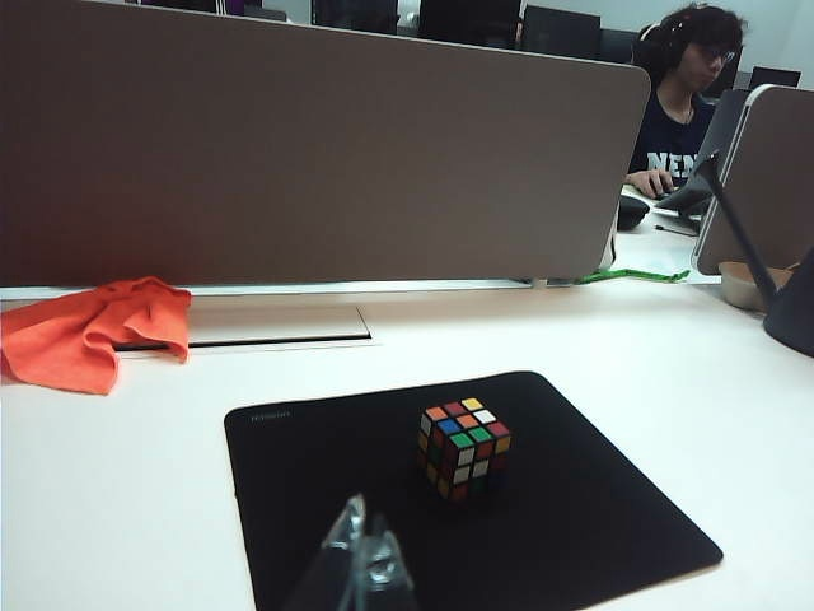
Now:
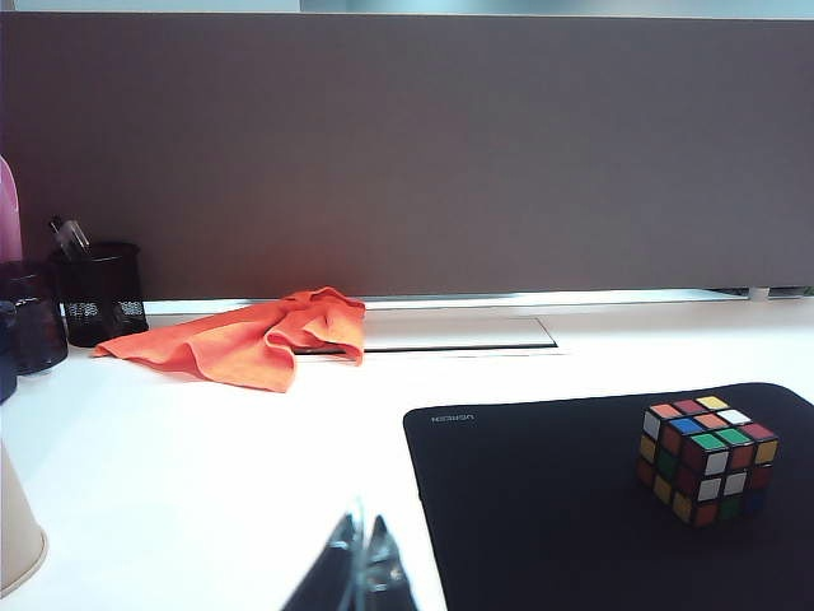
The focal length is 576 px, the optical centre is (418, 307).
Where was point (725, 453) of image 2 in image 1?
[472, 449]
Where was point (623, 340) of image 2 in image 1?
[427, 330]
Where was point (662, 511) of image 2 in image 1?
[430, 490]
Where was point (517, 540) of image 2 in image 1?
[314, 526]
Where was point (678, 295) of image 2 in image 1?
[478, 284]
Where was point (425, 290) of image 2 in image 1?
[253, 279]
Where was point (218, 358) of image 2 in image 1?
[32, 358]
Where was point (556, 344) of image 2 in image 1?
[370, 335]
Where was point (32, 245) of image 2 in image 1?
out of view
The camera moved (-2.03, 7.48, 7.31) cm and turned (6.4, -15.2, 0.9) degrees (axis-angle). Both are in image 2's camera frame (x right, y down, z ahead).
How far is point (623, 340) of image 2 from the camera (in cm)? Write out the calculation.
Same point in image 1: (427, 330)
Lens distortion: small
With the camera's turn undone = (427, 330) rotated by (-6.4, 15.2, -0.9) degrees = (586, 396)
Shift in y = 396 − 340 = 56 px
Pixels from centre = 396 − 307 = 89 px
Depth = (focal length × move down − pixels from centre × move ahead) ÷ shift = (576 × 7.48 − 89 × 7.31) ÷ 56 = (4308.48 − 650.59) ÷ 56 = 3657.89 ÷ 56 = 65.3 cm
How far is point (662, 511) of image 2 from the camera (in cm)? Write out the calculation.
Same point in image 1: (430, 490)
Lens distortion: small
With the camera's turn undone = (430, 490) rotated by (-6.4, 15.2, -0.9) degrees = (596, 573)
Shift in x = 596 − 662 = -66 px
Pixels from centre = 596 − 418 = 178 px
Depth = (focal length × move right − pixels from centre × move ahead) ÷ shift = (576 × (-2.03) − 178 × 7.31) ÷ (-66) = (-1169.28 − 1301.18) ÷ (-66) = -2470.46 ÷ (-66) = 37.4 cm
